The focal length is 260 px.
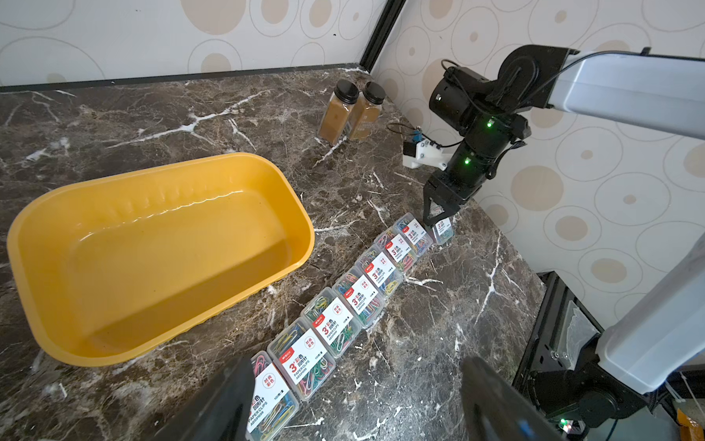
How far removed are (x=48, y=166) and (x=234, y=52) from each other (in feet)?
1.13

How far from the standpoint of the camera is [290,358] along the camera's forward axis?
0.29 m

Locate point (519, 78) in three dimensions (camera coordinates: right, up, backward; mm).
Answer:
(199, 159, -313)

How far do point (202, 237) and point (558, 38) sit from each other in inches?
27.39

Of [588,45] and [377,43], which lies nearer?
[588,45]

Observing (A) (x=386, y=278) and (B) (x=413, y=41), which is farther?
(B) (x=413, y=41)

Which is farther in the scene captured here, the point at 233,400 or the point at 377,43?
the point at 377,43

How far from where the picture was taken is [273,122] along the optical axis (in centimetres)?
48.8

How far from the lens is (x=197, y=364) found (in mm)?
277

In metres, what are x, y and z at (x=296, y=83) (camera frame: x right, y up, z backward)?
(-0.120, 0.277, -0.571)

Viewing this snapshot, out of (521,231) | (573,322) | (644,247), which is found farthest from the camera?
(521,231)

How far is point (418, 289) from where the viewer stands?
1.469ft

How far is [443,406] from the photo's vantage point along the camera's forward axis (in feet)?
1.21

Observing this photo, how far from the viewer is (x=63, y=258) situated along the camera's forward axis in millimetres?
261

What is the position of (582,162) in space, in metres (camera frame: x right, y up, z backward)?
(0.478, 0.112, -0.543)

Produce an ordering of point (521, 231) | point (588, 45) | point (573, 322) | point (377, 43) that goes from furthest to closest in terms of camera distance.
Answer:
1. point (377, 43)
2. point (521, 231)
3. point (573, 322)
4. point (588, 45)

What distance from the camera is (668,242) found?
1.640 ft

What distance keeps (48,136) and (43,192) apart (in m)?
0.08

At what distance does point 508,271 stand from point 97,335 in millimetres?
667

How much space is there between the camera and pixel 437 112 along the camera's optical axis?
0.40 metres

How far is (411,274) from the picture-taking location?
45.6 centimetres

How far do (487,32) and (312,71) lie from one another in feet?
1.29

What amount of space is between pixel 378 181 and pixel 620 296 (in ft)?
1.95
